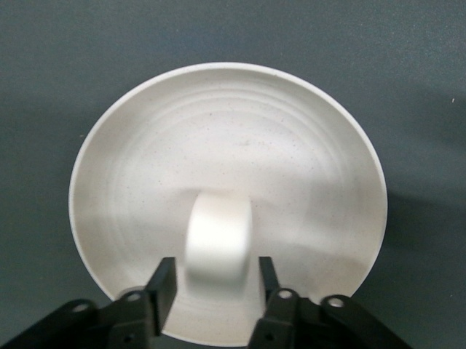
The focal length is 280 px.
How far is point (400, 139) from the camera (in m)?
0.180
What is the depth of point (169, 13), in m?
0.159
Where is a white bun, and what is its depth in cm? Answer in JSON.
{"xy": [219, 233], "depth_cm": 15.8}
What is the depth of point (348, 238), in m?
0.187
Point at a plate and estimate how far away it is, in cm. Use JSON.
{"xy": [291, 161], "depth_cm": 18.0}
